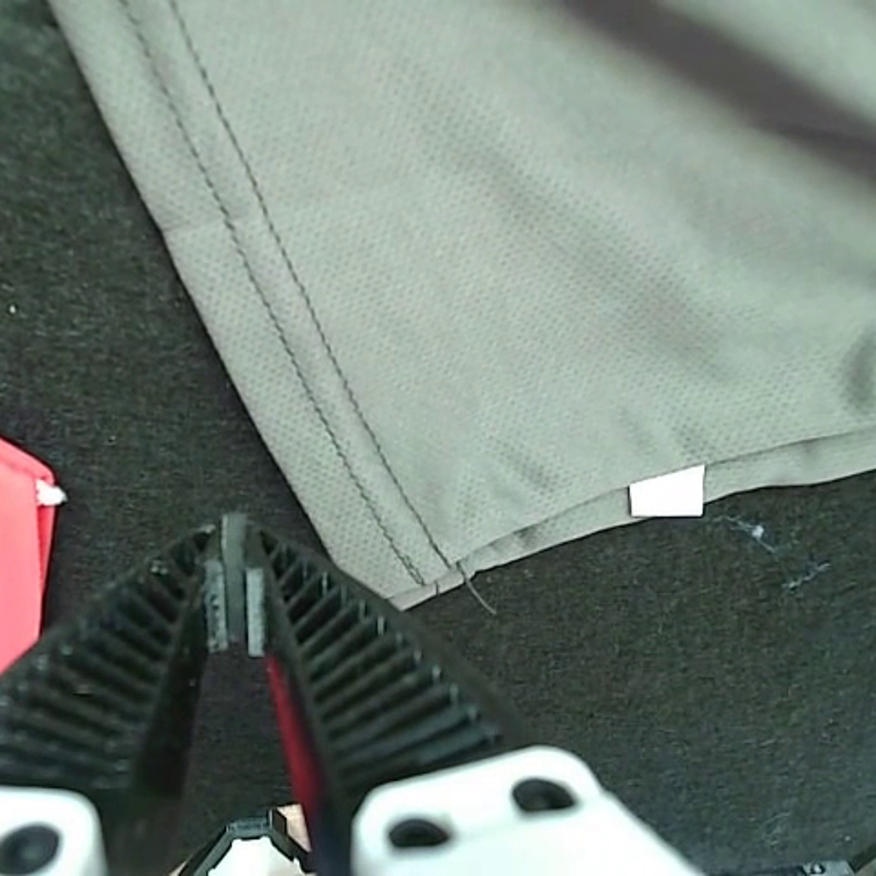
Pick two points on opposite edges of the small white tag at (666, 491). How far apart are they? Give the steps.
Real size ~ 1.6 cm
Edges: (628, 491), (703, 491)
Size in the image = 703 - 628 = 75 px
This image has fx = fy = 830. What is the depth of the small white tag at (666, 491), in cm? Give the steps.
Distance = focal length * real size / size in the image = 830 * 1.6 / 75 = 17.7 cm
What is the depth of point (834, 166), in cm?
14.4
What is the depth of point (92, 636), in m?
0.100
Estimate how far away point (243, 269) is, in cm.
14.6
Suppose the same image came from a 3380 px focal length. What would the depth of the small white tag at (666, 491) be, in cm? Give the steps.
Distance = focal length * real size / size in the image = 3380 * 1.6 / 75 = 72.1 cm
